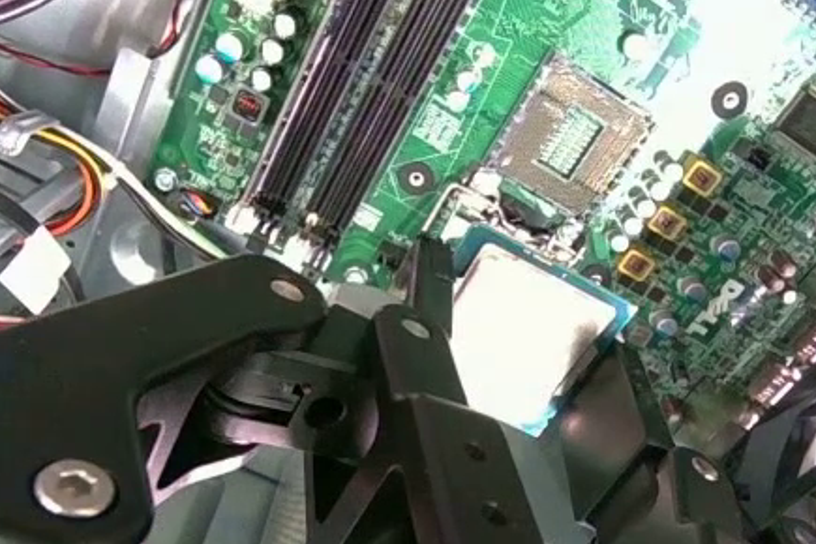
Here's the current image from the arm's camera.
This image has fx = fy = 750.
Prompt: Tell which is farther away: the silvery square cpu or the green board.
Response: The green board

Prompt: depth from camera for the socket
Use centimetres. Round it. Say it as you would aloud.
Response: Twenty-four centimetres

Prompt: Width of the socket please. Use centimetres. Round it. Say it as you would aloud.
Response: Four centimetres

